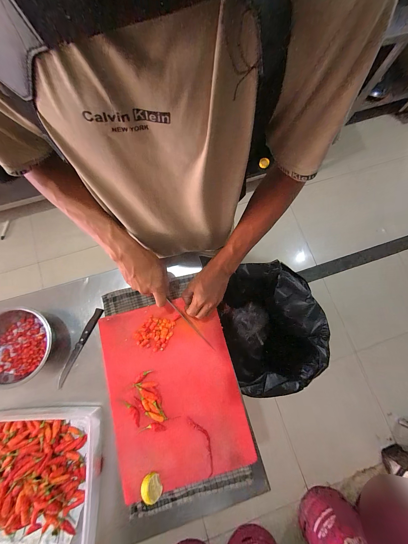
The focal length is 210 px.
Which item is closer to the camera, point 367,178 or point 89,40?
point 89,40

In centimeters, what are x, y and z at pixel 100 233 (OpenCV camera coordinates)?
(-19.1, -7.0, 38.6)

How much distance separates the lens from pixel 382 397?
4.440 ft

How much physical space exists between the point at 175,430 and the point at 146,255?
1.282 feet

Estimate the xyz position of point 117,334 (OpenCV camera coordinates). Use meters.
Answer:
(-0.210, 0.152, 0.508)

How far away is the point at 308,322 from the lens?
81.8 centimetres

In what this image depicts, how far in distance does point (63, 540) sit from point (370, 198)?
2290 millimetres

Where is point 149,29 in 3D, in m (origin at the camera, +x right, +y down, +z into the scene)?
(-0.038, -0.171, 0.148)

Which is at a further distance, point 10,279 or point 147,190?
point 10,279

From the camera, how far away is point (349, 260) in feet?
4.861

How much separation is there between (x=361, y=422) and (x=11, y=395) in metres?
1.744

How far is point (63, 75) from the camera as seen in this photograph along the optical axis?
6.52 inches

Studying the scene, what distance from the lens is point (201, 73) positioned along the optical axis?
6.68 inches

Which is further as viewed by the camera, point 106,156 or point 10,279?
point 10,279

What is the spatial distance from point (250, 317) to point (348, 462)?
1076 mm

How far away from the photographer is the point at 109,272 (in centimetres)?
57.8

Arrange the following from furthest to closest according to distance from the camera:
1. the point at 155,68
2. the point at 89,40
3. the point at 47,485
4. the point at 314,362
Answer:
the point at 314,362 → the point at 47,485 → the point at 155,68 → the point at 89,40

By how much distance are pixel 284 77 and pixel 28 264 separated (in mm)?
1689

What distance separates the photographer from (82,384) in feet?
1.695

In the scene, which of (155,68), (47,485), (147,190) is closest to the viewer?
(155,68)

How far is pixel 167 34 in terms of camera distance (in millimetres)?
151

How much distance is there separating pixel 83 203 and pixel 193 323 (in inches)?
13.45

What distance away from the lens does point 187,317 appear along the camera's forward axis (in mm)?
519
